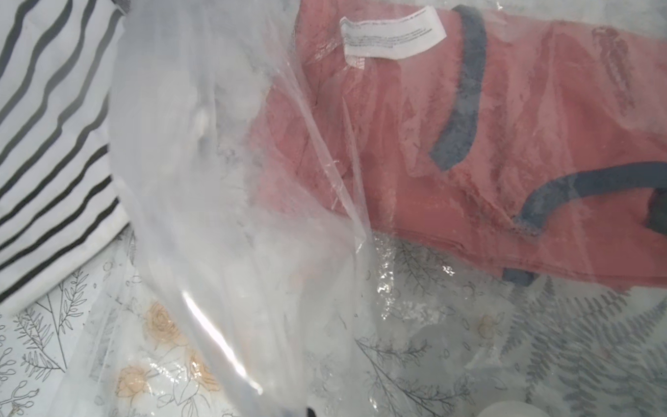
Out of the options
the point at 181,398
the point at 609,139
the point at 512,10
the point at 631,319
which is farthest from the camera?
the point at 512,10

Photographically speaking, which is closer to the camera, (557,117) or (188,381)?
(188,381)

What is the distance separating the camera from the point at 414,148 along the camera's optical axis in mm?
228

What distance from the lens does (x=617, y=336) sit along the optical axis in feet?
0.692

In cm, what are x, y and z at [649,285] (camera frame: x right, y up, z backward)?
(19.0, -4.5, -22.3)

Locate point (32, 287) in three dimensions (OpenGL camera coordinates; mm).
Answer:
(-198, -48, -191)

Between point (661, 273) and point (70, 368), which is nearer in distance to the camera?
point (70, 368)

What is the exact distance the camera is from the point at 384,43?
27.5cm

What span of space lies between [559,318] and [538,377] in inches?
1.43

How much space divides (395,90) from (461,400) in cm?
19.0

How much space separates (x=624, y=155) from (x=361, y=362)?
8.13 inches

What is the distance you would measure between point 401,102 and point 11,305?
11.32 inches

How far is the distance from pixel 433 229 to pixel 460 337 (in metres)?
0.063

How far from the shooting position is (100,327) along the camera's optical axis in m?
0.189

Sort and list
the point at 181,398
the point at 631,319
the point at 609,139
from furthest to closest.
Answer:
the point at 609,139 → the point at 631,319 → the point at 181,398

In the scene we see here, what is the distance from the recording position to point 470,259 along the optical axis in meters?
0.220

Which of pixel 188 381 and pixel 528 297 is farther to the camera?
pixel 528 297

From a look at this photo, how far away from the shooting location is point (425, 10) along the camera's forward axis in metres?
0.300

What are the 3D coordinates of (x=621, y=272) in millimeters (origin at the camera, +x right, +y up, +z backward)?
(175, -38, -223)

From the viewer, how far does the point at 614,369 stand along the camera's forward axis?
20.4cm

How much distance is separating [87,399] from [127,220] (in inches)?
4.27

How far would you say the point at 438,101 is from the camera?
241 millimetres

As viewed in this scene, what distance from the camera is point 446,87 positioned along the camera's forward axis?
0.248m
